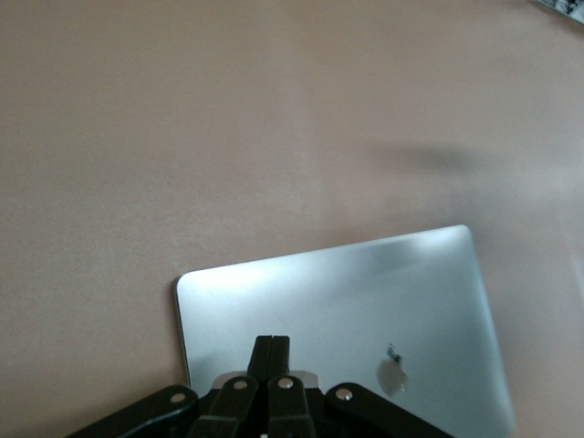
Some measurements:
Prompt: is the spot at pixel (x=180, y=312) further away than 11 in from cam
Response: No.

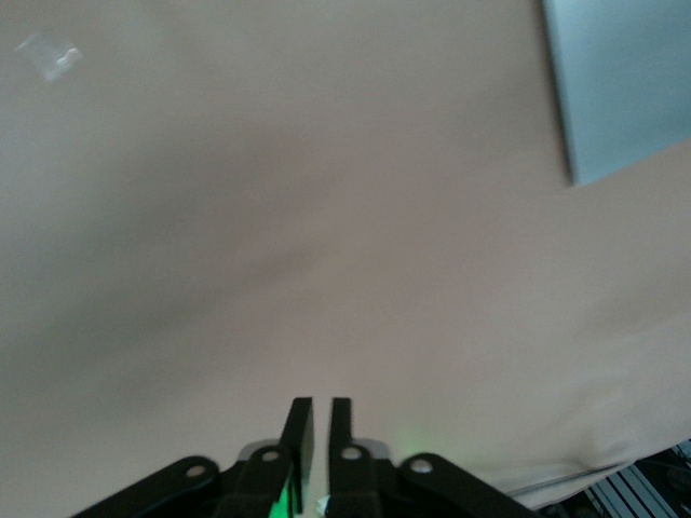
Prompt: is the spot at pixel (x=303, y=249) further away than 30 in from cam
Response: No.

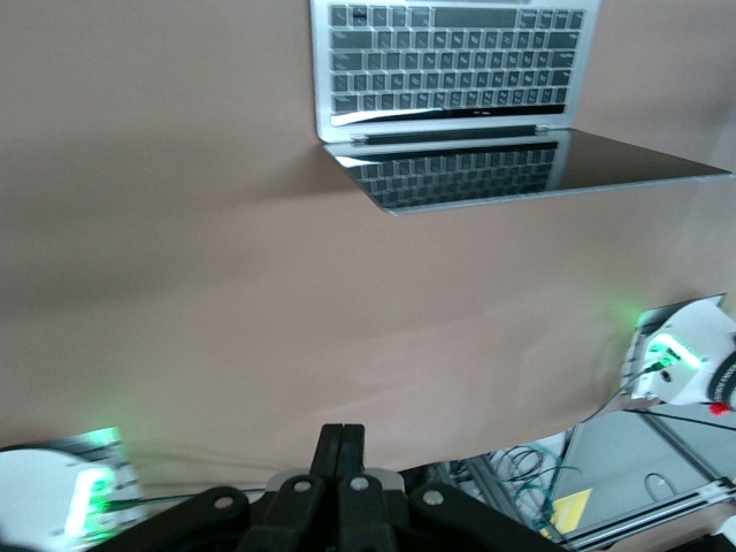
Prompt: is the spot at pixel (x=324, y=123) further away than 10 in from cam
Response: Yes.

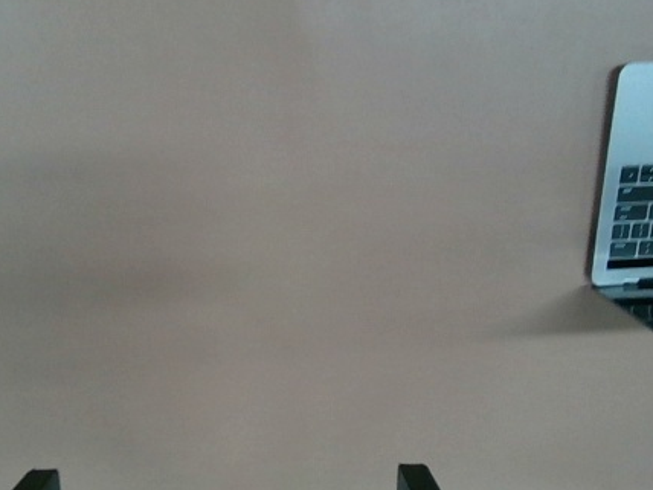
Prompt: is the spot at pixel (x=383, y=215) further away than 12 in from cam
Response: Yes.

